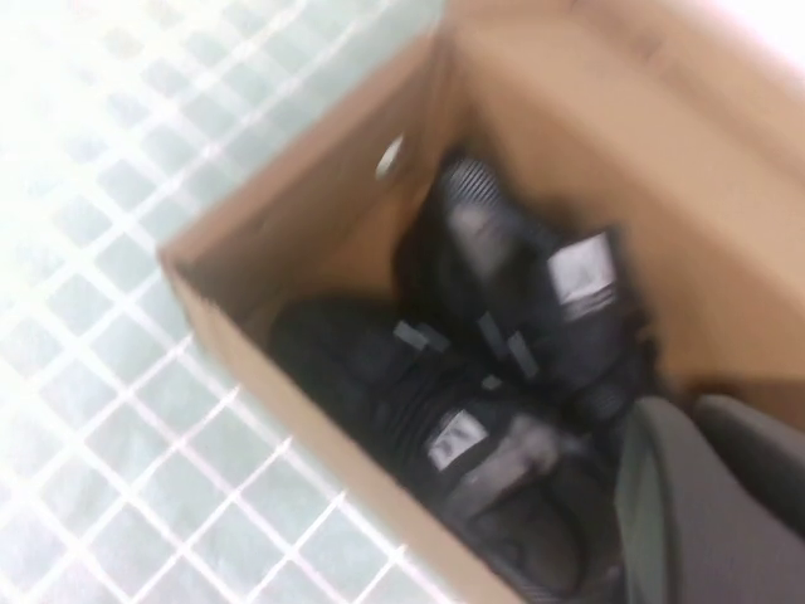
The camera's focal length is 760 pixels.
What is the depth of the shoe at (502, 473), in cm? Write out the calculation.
True size: about 23.1 cm
Edge pixels: (313, 299), (619, 580)
Size in the image = sqrt((619 - 313)^2 + (580 - 299)^2) = 415 px
Depth = focal length * true size / size in the image = 760 * 23.1 / 415 = 42.3 cm
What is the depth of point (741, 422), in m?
0.103
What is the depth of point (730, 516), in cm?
6.8
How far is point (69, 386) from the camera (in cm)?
50.5
